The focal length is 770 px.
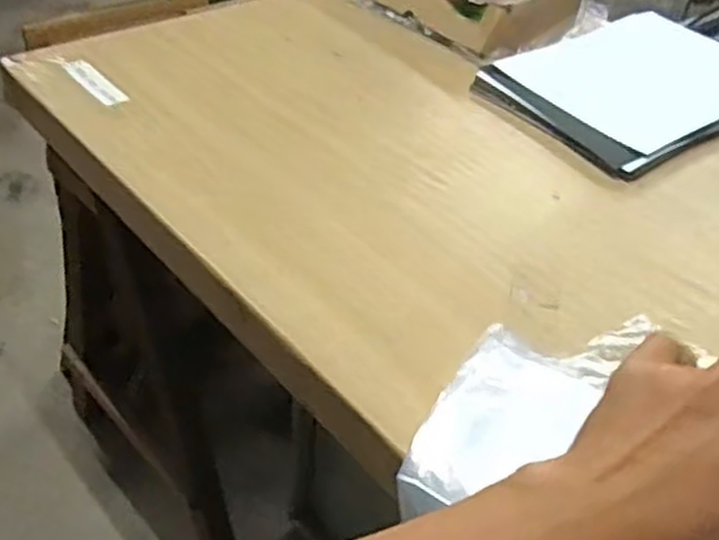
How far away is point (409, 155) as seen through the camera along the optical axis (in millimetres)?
923

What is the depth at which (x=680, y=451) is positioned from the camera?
0.30 meters

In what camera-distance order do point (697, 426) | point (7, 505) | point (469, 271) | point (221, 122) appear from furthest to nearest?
point (7, 505) → point (221, 122) → point (469, 271) → point (697, 426)

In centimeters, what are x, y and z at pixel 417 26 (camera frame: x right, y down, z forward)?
(9.0, -37.8, 119.6)

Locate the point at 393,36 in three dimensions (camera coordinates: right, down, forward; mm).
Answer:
(51, -352, 1157)

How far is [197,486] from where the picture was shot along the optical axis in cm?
132.9

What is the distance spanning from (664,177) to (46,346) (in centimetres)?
171.7

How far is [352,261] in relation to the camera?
0.79 m

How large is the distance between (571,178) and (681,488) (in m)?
0.65

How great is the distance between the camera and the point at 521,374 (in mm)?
612

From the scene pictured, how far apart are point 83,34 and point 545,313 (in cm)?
79.2

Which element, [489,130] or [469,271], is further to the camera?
[489,130]

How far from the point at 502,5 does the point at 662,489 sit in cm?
95.7

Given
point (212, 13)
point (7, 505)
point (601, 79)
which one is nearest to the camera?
point (601, 79)

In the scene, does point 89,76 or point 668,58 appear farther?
point 668,58

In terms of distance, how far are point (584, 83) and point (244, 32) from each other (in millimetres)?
506

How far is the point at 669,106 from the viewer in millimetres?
1044

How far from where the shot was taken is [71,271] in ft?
4.40

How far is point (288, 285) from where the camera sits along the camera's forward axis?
0.75 metres

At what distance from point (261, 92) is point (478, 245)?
15.42 inches

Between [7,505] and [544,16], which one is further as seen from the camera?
[7,505]

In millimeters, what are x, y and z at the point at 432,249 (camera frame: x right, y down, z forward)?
(77, -21, 803)

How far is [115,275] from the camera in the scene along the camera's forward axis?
1279 mm
